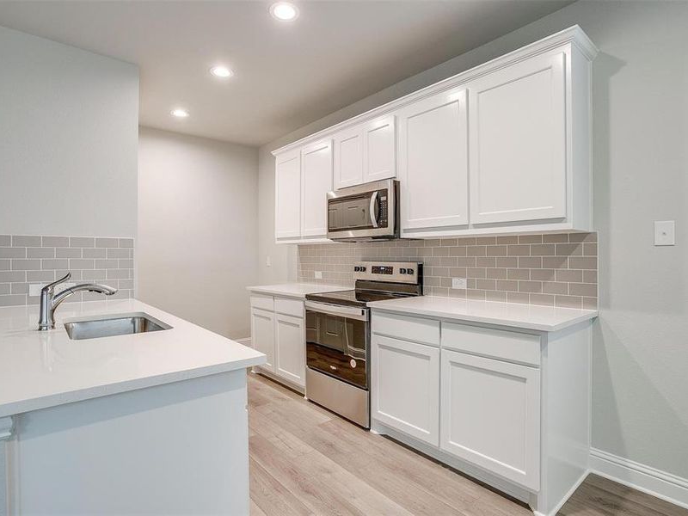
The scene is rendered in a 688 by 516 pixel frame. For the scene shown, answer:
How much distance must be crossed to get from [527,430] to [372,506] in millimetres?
825

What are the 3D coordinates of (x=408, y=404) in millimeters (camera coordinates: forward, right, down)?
(2369, 392, 898)

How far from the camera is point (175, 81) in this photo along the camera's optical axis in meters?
3.18

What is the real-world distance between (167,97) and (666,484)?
438 centimetres

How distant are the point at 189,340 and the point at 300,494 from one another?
1.13 meters

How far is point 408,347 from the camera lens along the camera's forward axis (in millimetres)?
2348

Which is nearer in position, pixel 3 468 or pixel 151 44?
pixel 3 468

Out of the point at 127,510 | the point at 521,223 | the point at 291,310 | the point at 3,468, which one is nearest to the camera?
the point at 3,468

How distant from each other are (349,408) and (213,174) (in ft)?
10.8

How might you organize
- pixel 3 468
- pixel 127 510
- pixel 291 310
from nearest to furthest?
1. pixel 3 468
2. pixel 127 510
3. pixel 291 310

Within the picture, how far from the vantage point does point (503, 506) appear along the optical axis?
1879 mm

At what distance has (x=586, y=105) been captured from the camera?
6.91 feet

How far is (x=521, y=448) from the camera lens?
6.07 feet

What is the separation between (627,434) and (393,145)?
2212 millimetres

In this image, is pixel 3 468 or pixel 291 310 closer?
pixel 3 468

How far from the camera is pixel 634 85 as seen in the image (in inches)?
79.1

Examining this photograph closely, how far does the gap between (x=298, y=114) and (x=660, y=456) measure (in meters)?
3.79

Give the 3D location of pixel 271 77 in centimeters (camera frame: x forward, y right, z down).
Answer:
(313, -59, -146)

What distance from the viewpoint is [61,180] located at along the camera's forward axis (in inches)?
103

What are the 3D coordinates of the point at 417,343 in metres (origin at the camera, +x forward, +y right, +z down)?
(2.30, 0.44, 0.51)

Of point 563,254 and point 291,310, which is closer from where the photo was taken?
point 563,254

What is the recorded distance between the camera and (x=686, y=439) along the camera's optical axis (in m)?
1.86

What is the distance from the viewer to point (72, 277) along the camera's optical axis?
265 centimetres
